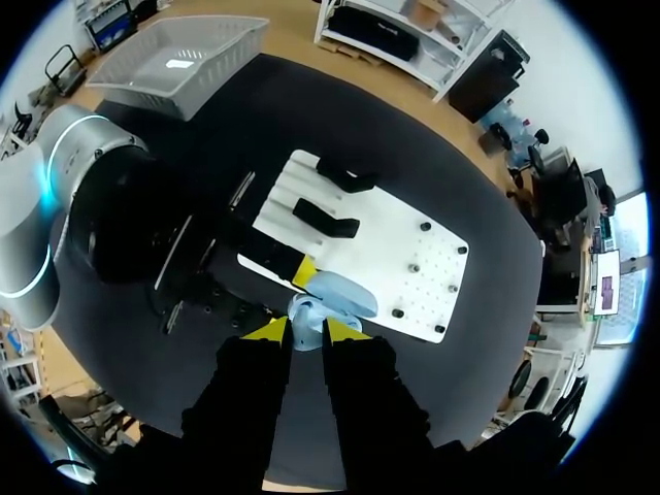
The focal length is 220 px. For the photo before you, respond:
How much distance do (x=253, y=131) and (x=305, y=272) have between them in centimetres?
22.5

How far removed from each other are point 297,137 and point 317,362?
0.942ft

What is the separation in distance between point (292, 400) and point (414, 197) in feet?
1.041

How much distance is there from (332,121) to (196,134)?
19.8 centimetres

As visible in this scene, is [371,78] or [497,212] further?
[371,78]

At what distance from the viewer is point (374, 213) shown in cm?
26.5

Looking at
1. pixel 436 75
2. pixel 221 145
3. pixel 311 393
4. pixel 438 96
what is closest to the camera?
pixel 311 393

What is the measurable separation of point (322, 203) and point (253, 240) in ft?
0.442

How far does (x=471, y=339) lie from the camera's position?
27.0 centimetres

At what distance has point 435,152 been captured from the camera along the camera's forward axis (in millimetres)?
311

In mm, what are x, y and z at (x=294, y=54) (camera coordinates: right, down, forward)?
(-167, -1454, 1228)

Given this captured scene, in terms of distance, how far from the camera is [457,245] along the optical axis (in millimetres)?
281

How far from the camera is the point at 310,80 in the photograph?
0.296m

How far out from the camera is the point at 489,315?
28.3 cm

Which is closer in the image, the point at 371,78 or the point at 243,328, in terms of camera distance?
the point at 243,328

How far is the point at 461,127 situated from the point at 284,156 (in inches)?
74.82

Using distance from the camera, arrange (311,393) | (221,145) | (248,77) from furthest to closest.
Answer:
1. (248,77)
2. (221,145)
3. (311,393)

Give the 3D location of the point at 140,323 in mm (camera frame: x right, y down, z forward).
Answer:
(-223, 105, 197)

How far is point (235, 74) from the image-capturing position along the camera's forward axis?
0.276 metres

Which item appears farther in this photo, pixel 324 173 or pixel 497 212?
pixel 497 212

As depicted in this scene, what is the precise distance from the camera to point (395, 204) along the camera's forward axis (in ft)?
0.895

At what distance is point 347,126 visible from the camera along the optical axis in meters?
0.288

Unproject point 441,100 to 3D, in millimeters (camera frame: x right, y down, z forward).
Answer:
(1108, -1238, 1388)
